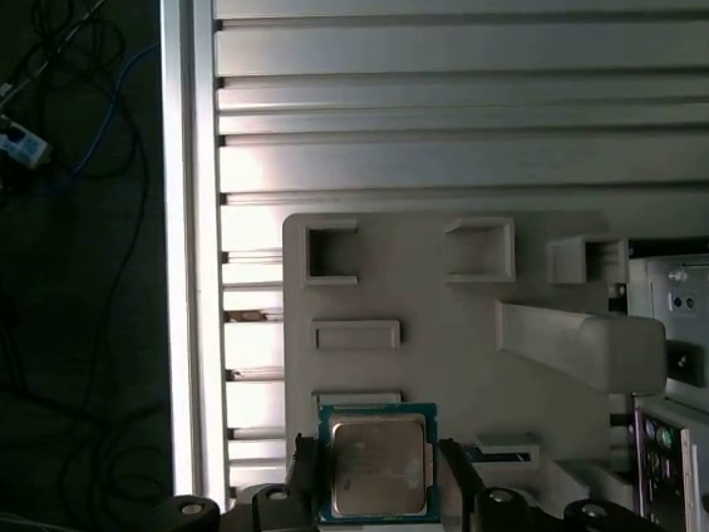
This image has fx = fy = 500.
depth to the spot at pixel (59, 517):
115.2cm
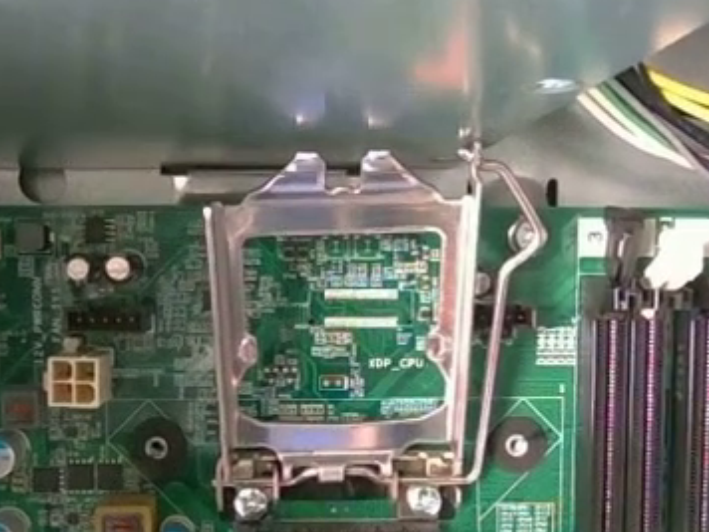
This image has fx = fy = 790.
depth to the spot at pixel (108, 303):
15.3cm
